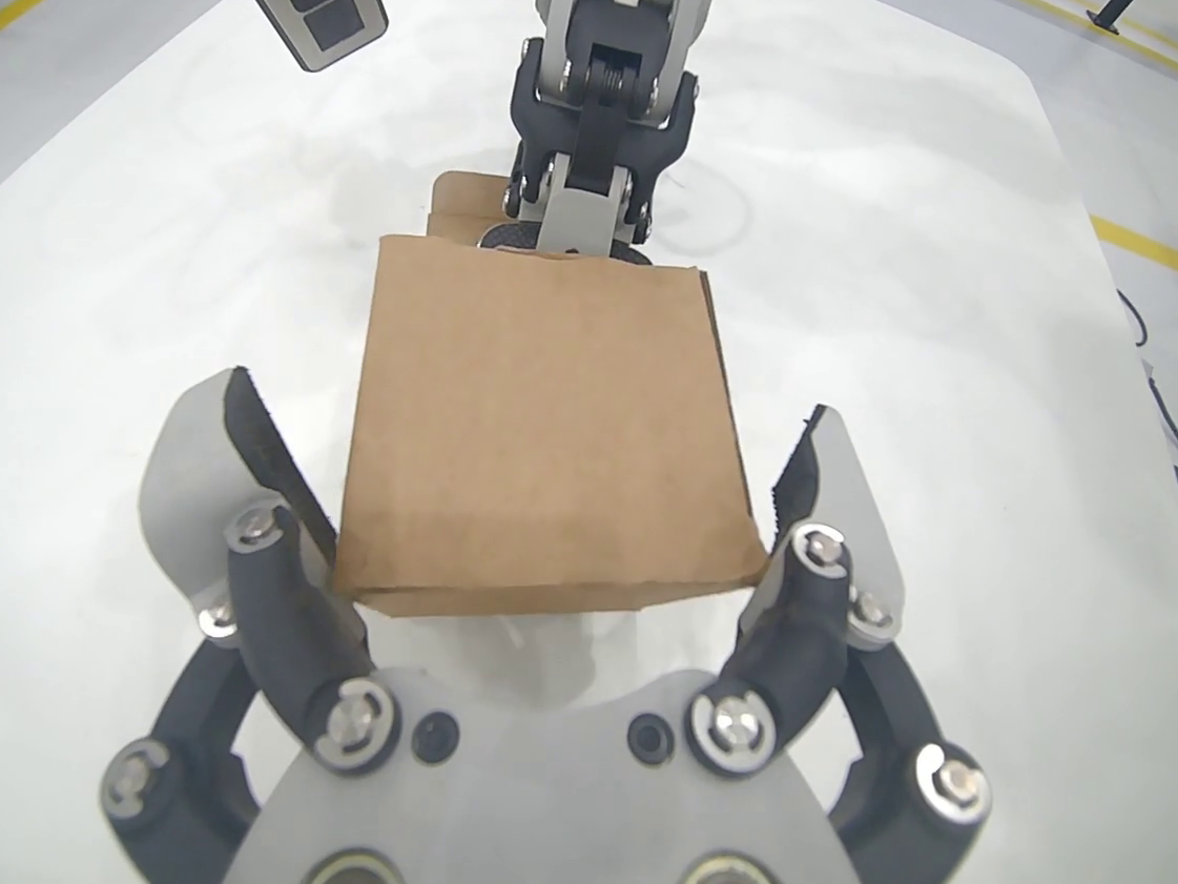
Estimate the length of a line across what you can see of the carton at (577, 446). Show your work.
True size ≈ 8.0 cm
Endpoints: (355, 418), (743, 468)
Size in pixels = √((743 − 355)² + (468 − 418)²) = 391 px
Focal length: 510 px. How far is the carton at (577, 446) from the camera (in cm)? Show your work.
Depth = focal length × true size / size in pixels = 510 × 8.0 / 391 = 10.4 cm
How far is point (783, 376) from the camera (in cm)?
22.1
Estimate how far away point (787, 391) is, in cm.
21.8
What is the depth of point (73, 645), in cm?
13.6
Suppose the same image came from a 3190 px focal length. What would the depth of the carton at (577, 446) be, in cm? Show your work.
Depth = focal length × true size / size in pixels = 3190 × 8.0 / 391 = 65.3 cm
